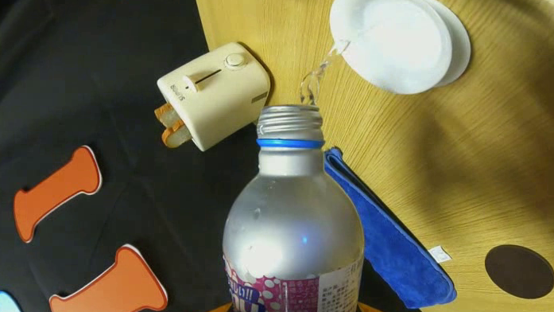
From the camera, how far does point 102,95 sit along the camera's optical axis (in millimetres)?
454

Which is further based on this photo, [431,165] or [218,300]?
[218,300]

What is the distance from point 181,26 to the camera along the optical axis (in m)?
0.536

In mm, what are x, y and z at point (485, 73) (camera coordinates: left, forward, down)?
(-136, 121, -74)

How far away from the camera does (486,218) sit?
6.90 inches

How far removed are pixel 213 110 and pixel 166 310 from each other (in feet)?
1.385

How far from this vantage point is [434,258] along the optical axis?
279mm

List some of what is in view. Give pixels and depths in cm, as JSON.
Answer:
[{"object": "blue cloth", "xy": [393, 246], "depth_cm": 33.0}, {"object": "bottle", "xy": [292, 249], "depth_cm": 8.0}]

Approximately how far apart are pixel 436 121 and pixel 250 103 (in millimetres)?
309

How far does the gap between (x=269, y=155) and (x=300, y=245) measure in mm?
39

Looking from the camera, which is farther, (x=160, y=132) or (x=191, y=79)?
(x=160, y=132)

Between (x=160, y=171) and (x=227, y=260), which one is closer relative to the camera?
(x=227, y=260)

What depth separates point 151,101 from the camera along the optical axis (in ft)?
1.562

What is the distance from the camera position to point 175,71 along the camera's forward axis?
1.219ft

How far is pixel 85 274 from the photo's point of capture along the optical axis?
1.168 feet

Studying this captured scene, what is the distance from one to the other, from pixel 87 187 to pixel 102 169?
0.053 m

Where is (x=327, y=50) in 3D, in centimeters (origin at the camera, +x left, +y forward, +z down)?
(-5.4, 26.7, -14.0)

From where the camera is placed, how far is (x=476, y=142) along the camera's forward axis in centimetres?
15.8
